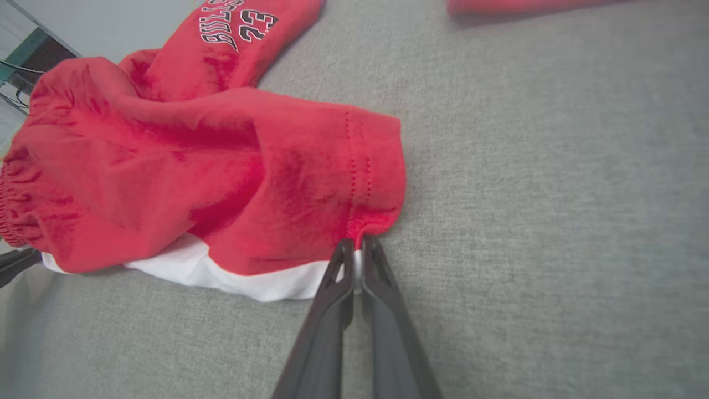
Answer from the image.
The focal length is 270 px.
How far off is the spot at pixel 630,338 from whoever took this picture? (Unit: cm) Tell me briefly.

Depth: 6 cm.

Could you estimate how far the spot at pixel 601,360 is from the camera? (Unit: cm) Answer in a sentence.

It's roughly 6 cm from the lens.

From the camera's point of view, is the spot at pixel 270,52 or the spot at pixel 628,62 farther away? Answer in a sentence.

The spot at pixel 270,52 lies farther out.

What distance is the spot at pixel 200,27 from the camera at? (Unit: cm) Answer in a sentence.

The spot at pixel 200,27 sits about 20 cm away.

